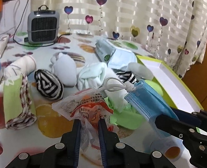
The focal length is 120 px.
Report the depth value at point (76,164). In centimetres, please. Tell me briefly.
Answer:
Seen from the camera, point (76,164) lies at a depth of 6.4 cm.
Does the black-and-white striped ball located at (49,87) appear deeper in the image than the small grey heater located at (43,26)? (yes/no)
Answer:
no
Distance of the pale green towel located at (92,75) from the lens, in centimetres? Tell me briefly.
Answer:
From the lens, the pale green towel located at (92,75) is about 24.1 cm away.
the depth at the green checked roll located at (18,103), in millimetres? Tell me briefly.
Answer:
Along the camera's viewing axis, the green checked roll located at (18,103) is 146 mm out.
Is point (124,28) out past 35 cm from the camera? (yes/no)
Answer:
yes
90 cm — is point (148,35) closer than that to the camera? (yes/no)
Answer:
yes
